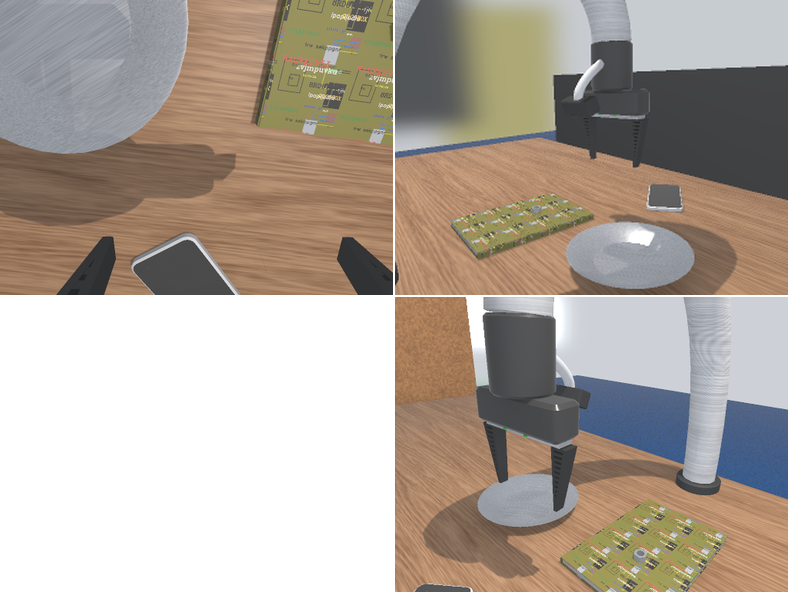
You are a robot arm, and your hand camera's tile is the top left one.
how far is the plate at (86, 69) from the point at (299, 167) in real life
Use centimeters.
17.7 centimeters.
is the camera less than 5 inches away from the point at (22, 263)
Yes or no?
No.
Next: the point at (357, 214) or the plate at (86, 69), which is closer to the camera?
The plate at (86, 69).
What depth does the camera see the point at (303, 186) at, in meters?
0.231 meters.
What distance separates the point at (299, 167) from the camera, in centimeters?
22.4 centimeters.
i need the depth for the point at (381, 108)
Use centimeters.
19.5 centimeters.
